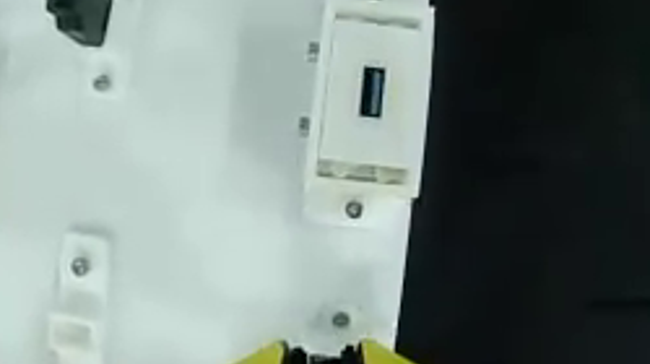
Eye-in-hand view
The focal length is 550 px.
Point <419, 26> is 3.0 cm above the table.
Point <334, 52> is 2.9 cm above the table.
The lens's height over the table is 16.5 cm.
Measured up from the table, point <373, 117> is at 3.0 cm.
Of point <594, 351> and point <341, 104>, point <594, 351> is lower.
